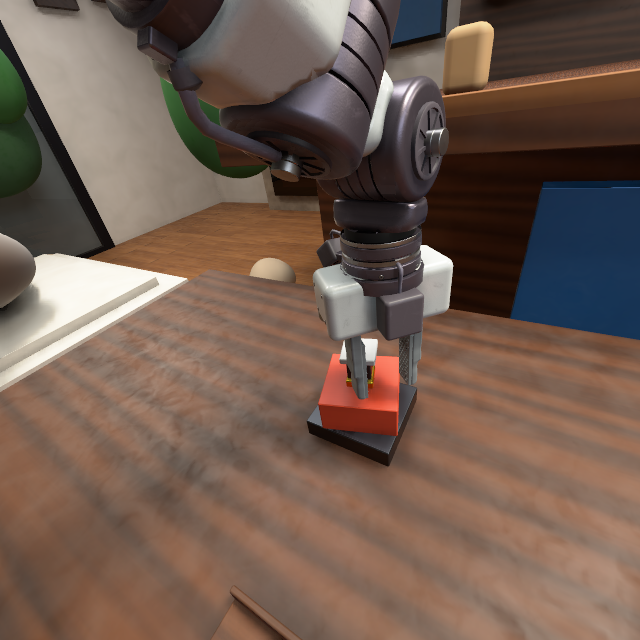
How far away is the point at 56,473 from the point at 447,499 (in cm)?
48.7

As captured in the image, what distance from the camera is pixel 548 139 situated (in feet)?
1.45

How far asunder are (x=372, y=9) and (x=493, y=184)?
2.436 ft

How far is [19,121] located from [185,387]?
3446 mm

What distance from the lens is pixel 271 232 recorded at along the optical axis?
3766mm

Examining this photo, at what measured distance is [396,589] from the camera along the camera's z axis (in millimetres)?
278

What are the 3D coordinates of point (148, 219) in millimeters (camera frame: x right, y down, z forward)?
(-2391, -1401, 4463)

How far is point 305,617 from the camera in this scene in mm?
270

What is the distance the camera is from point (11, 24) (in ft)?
9.87

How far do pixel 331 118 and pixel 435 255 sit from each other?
165 mm

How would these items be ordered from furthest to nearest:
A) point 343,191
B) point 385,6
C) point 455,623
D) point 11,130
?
point 11,130 > point 455,623 > point 343,191 > point 385,6

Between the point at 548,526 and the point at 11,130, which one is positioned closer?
the point at 548,526

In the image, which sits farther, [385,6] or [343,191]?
[343,191]

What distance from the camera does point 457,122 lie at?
1.589 feet

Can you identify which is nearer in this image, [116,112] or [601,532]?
[601,532]

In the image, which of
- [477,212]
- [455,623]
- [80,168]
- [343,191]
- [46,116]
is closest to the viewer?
[343,191]

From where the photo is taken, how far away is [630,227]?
18.91 inches

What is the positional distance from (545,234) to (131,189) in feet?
16.06

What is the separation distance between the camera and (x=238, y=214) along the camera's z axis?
465.3 centimetres

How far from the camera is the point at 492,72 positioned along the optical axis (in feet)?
6.55

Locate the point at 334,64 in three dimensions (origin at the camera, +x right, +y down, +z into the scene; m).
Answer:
(0.006, -0.103, 0.129)

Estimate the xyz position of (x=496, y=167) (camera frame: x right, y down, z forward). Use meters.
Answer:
(0.398, -0.344, 0.721)

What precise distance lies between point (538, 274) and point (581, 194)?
0.14 meters
